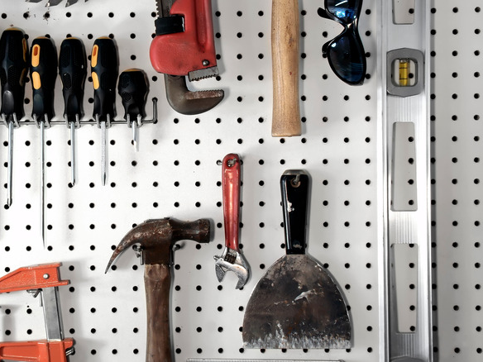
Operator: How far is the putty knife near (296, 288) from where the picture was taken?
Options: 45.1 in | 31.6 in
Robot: 31.6 in
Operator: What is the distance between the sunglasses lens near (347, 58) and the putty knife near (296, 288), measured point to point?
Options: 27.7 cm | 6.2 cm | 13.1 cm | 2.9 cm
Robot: 27.7 cm
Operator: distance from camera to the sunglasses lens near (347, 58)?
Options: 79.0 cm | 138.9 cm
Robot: 79.0 cm
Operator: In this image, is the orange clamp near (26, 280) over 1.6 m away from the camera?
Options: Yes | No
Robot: No
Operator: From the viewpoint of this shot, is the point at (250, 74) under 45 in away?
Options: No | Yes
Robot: Yes
